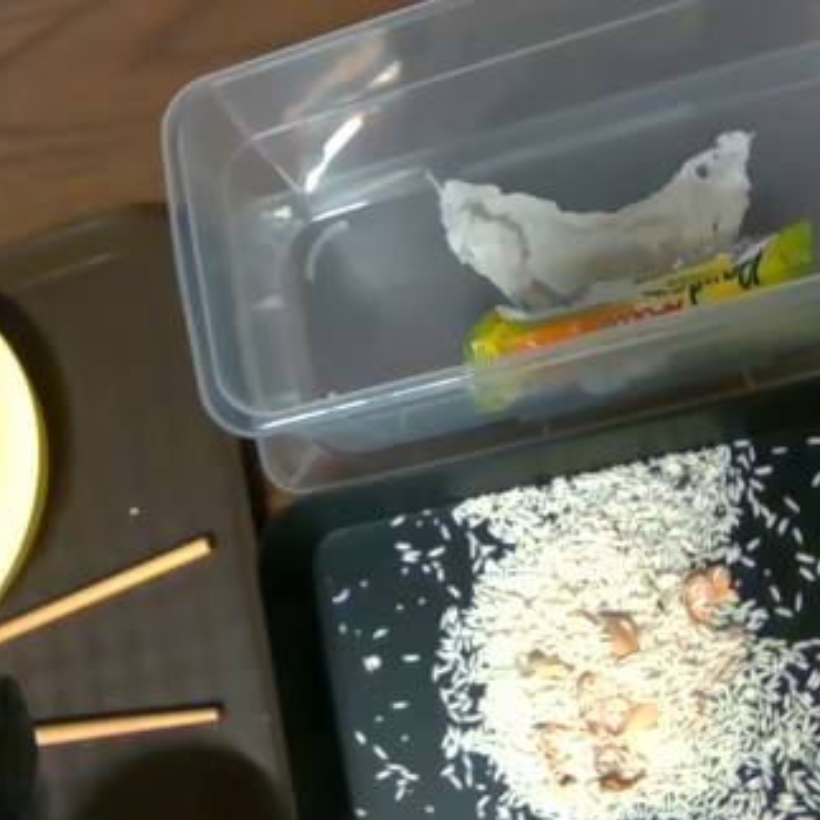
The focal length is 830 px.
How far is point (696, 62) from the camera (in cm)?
35.2
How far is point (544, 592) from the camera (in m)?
0.33
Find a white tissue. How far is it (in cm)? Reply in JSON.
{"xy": [526, 242], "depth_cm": 33.5}
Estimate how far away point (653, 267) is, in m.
0.32
